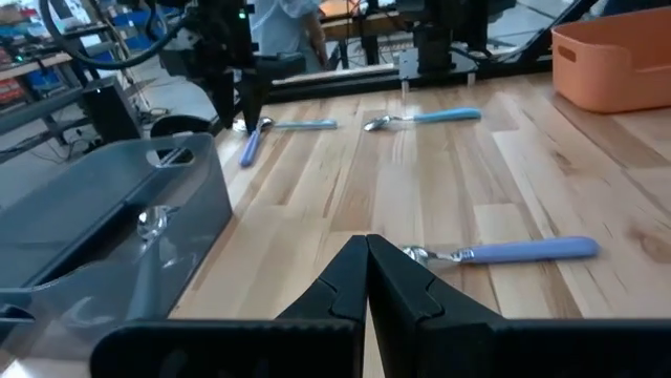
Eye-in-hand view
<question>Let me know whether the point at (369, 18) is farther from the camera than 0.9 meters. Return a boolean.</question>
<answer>True</answer>
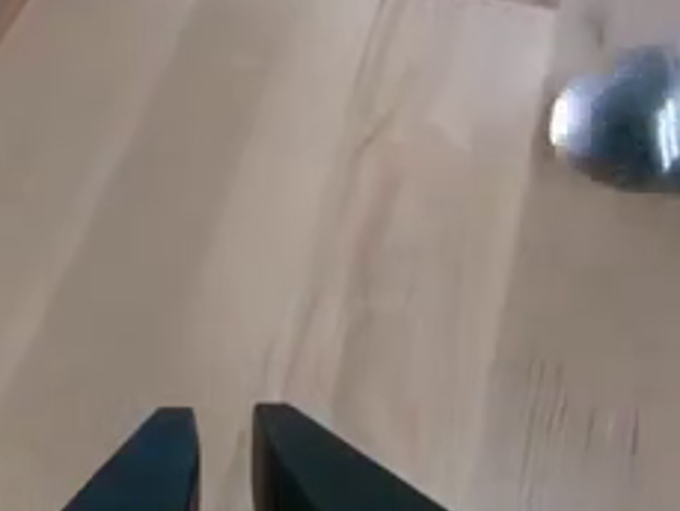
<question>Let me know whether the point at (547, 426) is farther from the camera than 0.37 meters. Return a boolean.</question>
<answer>False</answer>
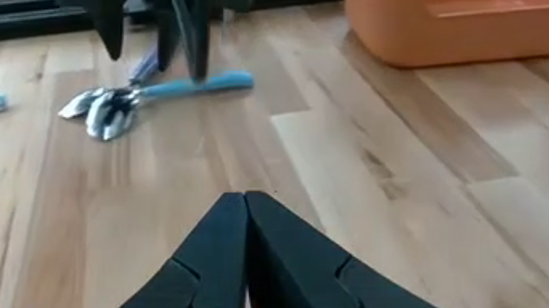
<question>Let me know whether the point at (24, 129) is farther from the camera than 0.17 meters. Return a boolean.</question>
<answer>True</answer>
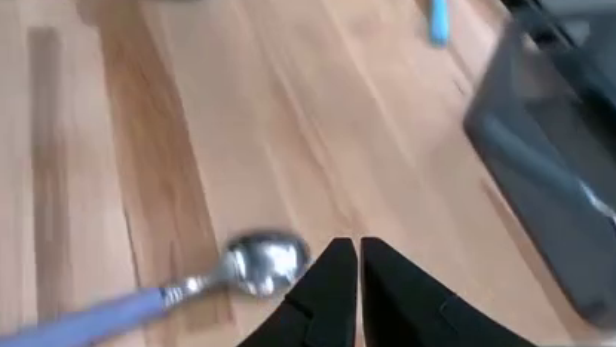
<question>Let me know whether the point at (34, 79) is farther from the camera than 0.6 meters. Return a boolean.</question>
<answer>False</answer>
